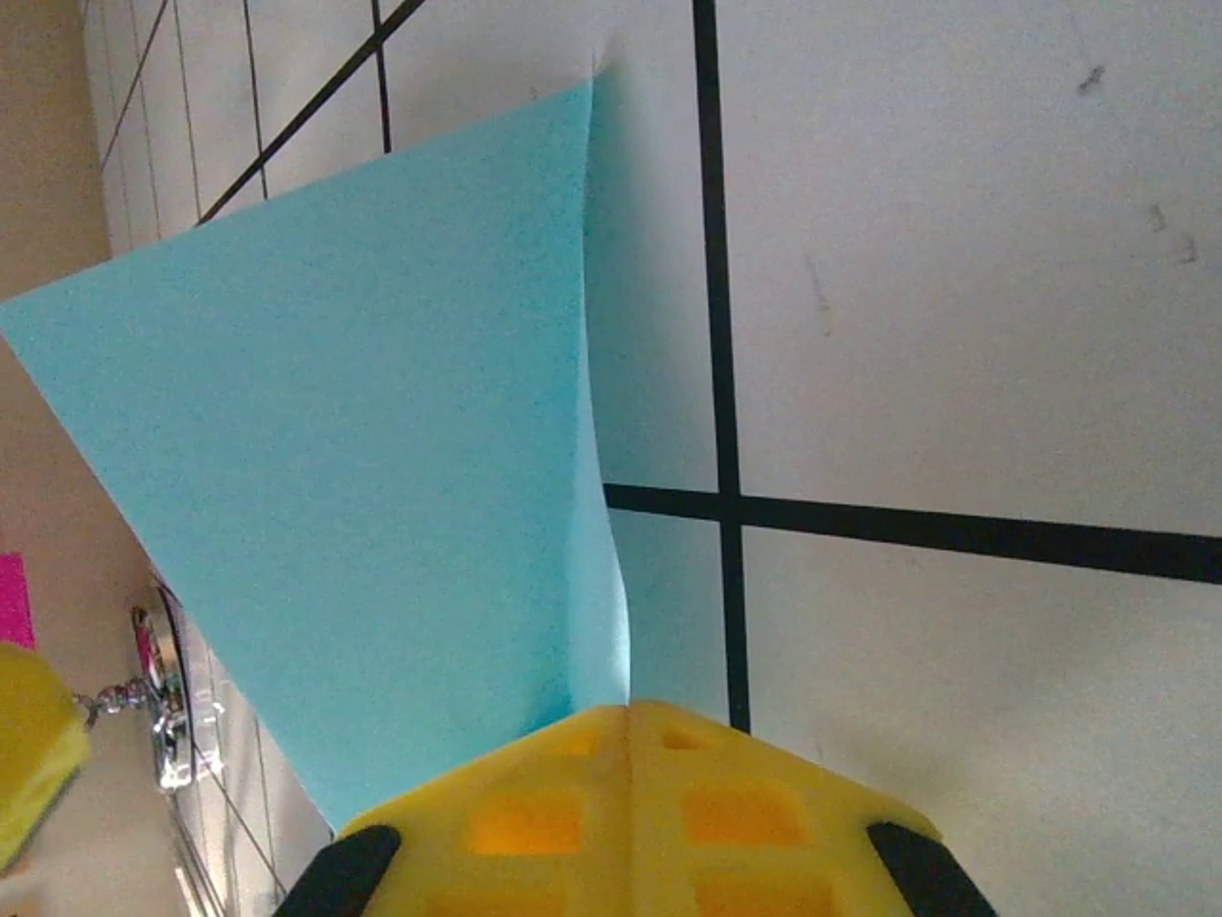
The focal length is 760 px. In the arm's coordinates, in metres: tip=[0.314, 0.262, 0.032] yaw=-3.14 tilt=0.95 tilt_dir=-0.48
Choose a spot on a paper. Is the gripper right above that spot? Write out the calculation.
Paper: pixel (325, 392)
Where the gripper would land: (738, 703)
Offset right in the picture ≈ -0.041 m
Offset up in the picture ≈ 0.044 m
Picture right, in the arm's axes = (cos(yaw), sin(yaw)) = (cos(-3.14), sin(-3.14)) = (-1.000, -0.002)
Picture up, in the arm's axes = (-sin(yaw), cos(yaw)) = (0.002, -1.000)
Move = offset right × picture right + offset up × picture up = -0.041 × (-1.000, -0.002) + 0.044 × (0.002, -1.000) = (0.041, -0.044) m
New position = tip + move = (0.314, 0.262) + (0.041, -0.044) = (0.355, 0.218) m
Distance to move = √(0.041² + (-0.044)²) = 0.060 m
Lined up (within 0.02 m)? 0.060 ≥ 0.02, so no
